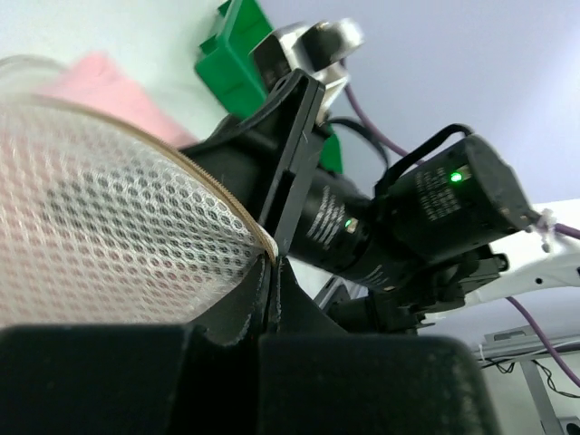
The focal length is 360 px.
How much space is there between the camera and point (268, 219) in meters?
0.15

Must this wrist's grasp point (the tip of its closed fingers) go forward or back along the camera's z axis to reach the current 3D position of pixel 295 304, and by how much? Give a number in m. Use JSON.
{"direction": "back", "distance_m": 0.058}

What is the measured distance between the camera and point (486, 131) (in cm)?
70.2

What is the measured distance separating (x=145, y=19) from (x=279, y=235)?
38.0cm

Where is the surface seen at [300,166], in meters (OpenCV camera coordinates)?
(0.005, -0.024, 0.161)

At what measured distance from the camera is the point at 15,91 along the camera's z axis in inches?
9.12

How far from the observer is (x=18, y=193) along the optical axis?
12.2 centimetres

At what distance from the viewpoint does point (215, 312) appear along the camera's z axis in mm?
87

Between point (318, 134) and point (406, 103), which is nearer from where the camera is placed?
point (318, 134)

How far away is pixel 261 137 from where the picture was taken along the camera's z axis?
15.3cm

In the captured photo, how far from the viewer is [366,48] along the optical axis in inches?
29.67

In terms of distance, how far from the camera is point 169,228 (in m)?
0.13

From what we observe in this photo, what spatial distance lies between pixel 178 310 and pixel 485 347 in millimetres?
818

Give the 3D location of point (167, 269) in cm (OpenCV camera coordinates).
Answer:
(-4.6, 1.9, 13.4)

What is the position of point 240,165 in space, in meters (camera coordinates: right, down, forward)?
(-0.021, -0.024, 0.155)

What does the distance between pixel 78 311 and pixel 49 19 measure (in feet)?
0.90

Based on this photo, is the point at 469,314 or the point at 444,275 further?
the point at 469,314

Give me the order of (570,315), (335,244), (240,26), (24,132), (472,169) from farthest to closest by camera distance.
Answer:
(570,315), (240,26), (335,244), (472,169), (24,132)

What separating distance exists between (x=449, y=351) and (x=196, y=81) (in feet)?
1.59

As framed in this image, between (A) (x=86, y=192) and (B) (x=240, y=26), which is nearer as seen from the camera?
(A) (x=86, y=192)

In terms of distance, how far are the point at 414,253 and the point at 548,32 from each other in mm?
693

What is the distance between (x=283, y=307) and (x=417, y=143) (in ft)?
2.44

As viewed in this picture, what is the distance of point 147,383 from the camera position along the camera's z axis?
3.0 cm

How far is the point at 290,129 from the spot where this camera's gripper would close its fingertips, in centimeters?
5.8

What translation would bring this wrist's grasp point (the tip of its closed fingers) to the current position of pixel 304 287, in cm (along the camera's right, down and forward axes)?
(2.9, 8.5, 38.7)

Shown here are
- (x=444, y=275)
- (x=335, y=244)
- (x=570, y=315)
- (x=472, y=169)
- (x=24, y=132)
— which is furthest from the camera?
(x=570, y=315)

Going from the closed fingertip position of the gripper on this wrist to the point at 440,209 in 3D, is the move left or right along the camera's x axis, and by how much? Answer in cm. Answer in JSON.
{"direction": "right", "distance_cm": 8.2}
